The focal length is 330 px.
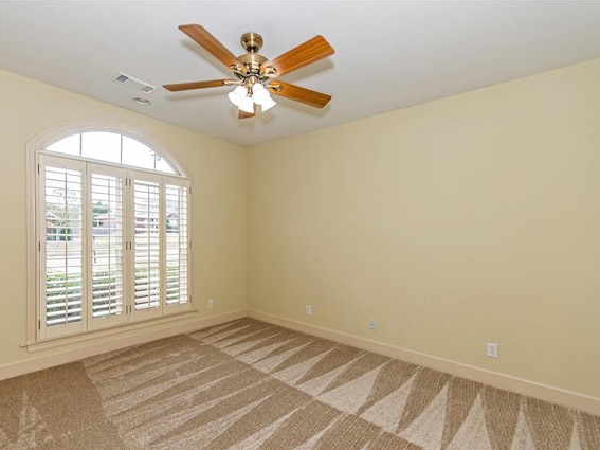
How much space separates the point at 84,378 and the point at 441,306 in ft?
11.3

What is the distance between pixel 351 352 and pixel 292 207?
6.69ft

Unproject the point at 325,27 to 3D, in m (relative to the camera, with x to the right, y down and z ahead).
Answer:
(0.17, -1.34, 2.21)

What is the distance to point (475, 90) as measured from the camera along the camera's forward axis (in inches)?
123

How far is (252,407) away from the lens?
2.53 metres

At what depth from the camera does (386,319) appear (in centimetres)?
368

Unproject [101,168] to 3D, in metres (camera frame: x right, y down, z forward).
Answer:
(-2.14, -0.60, 3.41)

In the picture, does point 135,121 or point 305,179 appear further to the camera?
point 305,179

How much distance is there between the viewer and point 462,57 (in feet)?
8.50

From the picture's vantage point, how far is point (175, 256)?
4.14 m

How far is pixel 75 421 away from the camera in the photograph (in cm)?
225

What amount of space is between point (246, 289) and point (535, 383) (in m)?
3.69

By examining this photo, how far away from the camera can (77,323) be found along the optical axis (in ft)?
10.6

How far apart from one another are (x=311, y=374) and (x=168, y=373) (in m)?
1.37

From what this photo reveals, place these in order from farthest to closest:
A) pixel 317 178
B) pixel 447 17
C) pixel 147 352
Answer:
pixel 317 178
pixel 147 352
pixel 447 17

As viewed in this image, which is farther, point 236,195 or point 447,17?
point 236,195

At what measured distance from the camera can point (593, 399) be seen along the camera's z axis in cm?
257

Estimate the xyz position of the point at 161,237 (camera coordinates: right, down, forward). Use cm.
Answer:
(-173, 16, 398)

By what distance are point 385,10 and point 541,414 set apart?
10.2ft

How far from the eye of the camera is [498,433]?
2.27m

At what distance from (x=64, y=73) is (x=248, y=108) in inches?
76.2

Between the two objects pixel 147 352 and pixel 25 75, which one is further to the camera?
pixel 147 352

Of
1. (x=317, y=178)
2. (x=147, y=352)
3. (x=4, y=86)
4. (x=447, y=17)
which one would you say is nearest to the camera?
(x=447, y=17)
